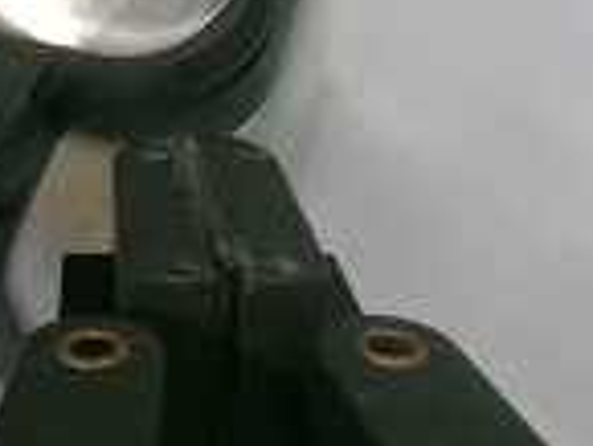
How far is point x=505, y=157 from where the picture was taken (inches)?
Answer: Approx. 8.0 inches.
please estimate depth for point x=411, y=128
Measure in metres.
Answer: Approx. 0.206 metres.
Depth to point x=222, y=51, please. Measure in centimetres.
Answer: Approx. 12.1 centimetres.
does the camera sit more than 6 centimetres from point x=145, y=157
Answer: Yep.
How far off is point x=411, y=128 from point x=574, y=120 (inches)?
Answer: Approx. 1.3 inches.
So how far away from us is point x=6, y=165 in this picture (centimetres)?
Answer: Approx. 12.1 centimetres.
